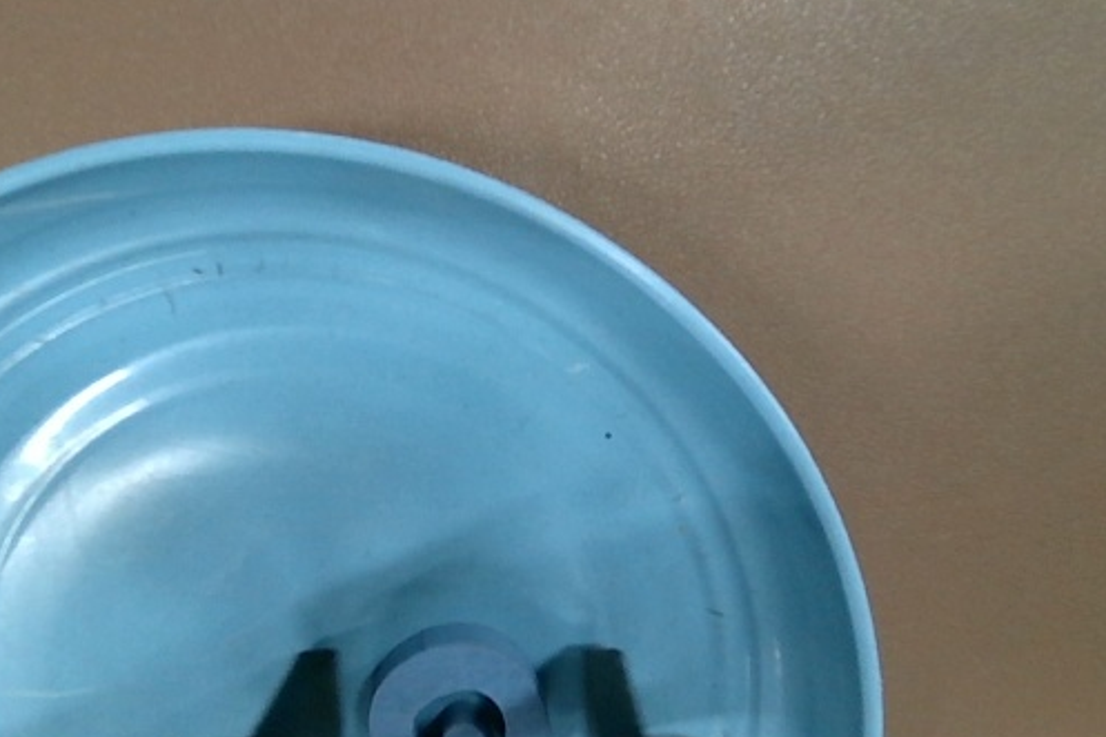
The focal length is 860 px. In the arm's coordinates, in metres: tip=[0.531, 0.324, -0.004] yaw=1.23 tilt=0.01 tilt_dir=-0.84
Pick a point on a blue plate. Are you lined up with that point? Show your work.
Blue plate: pixel (170, 410)
Spot straight below the gripper: (458, 693)
Offset right in the picture ~ -0.049 m
Offset up in the picture ~ 0.056 m
Picture right, in the arm's axes = (cos(yaw), sin(yaw)) = (cos(1.23), sin(1.23)) = (0.334, 0.942)
Picture up, in the arm's axes = (-sin(yaw), cos(yaw)) = (-0.942, 0.334)
Move = offset right * picture right + offset up * picture up = -0.049 * (0.334, 0.942) + 0.056 * (-0.942, 0.334) = (-0.069, -0.027) m
Target = tip + move = (0.531, 0.324) + (-0.069, -0.027) = (0.462, 0.297) m
Distance to move = sqrt((-0.069)**2 + (-0.027)**2) = 0.074 m
Lined up (within 0.02 m)? 0.074 >= 0.02, so no
